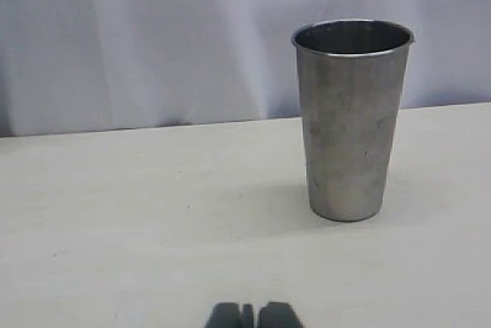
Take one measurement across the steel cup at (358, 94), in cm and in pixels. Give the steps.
True span ≈ 15.8 cm
Opposite edges: (351, 20), (371, 216)
Span in pixels = √((371 - 351)² + (216 - 20)²) = 197 px
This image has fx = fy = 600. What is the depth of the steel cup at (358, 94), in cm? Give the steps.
Distance = focal length × true span / span in pixels = 600 × 15.8 / 197 = 48.1 cm
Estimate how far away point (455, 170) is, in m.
0.553
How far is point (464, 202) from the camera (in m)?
0.508
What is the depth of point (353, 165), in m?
0.463
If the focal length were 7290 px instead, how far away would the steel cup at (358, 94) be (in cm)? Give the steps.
Distance = focal length × true span / span in pixels = 7290 × 15.8 / 197 = 584.7 cm
